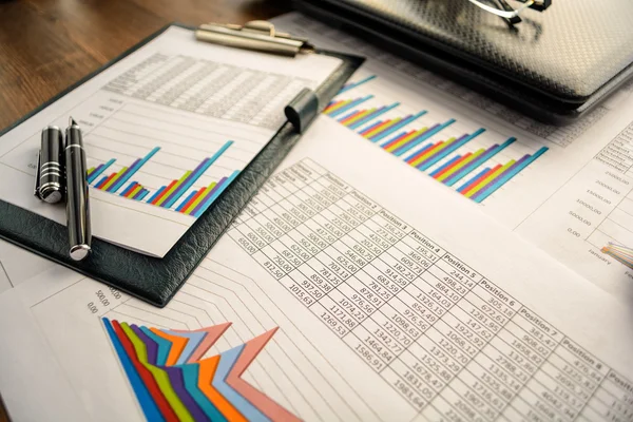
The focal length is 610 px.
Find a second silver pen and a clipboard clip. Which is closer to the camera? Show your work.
Second silver pen: at (77, 194), depth ≈ 42.0 cm
Clipboard clip: at (254, 38), depth ≈ 57.7 cm
Depths: 42.0 < 57.7
Closer to the camera: second silver pen
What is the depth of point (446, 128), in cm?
51.0
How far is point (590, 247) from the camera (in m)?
0.417
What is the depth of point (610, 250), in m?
0.415
